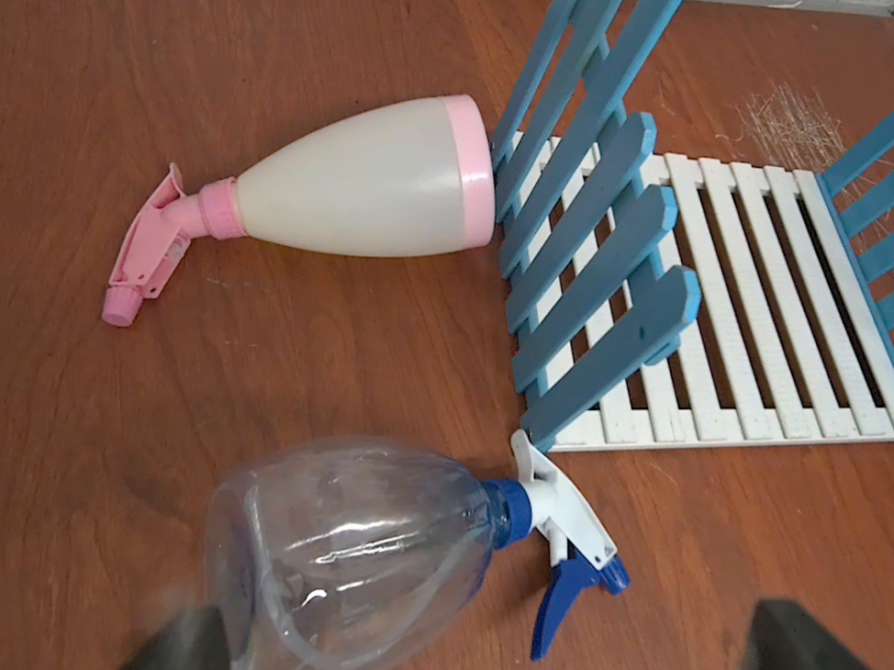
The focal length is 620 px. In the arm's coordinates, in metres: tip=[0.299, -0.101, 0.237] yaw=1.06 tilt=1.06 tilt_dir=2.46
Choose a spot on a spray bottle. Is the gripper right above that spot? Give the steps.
Spray bottle: pixel (362, 177)
Going straight down, the gripper lands at: (364, 668)
Offset right in the picture ≈ -0.025 m
Offset up in the picture ≈ 0.206 m
Picture right, in the arm's axes = (cos(yaw), sin(yaw)) = (cos(1.06), sin(1.06)) = (0.489, 0.872)
Picture up, in the arm's axes = (-sin(yaw), cos(yaw)) = (-0.872, 0.489)
Move = offset right * picture right + offset up * picture up = -0.025 * (0.489, 0.872) + 0.206 * (-0.872, 0.489) = (-0.192, 0.079) m
Target = tip + move = (0.299, -0.101) + (-0.192, 0.079) = (0.107, -0.022) m
Distance to move = sqrt((-0.192)^2 + 0.079^2) = 0.208 m
Lined up (within 0.02 m)? 0.208 >= 0.02, so no
